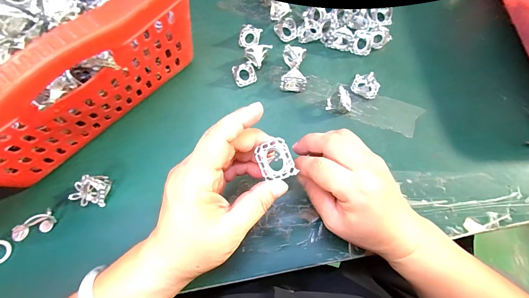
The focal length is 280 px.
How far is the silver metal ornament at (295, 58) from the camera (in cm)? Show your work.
Opposite edges: (295, 46), (290, 69)
Actual size ≈ 2.9 cm
Size in pixels = √((295 − 290)² + (69 − 46)²) = 24 px
Distance = focal length × actual size ÷ size in pixels = 280 × 2.9 ÷ 24 = 33.8 cm
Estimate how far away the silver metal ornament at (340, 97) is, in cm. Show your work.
Opposite edges: (339, 85), (339, 113)
Actual size ≈ 3.3 cm
Size in pixels = 113 − 85 = 28 px
Distance = focal length × actual size ÷ size in pixels = 280 × 3.3 ÷ 28 = 33.0 cm
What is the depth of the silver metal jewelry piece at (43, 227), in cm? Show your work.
Opposite edges: (11, 238), (55, 217)
Actual size ≈ 4.9 cm
Size in pixels = √((55 − 11)² + (238 − 217)²) = 49 px
Distance = focal length × actual size ÷ size in pixels = 280 × 4.9 ÷ 49 = 28.0 cm
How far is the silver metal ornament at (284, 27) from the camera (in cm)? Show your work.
Opposite edges: (275, 33), (295, 22)
Actual size ≈ 3.0 cm
Size in pixels = √((295 − 275)² + (33 − 22)²) = 23 px
Distance = focal length × actual size ÷ size in pixels = 280 × 3.0 ÷ 23 = 36.5 cm
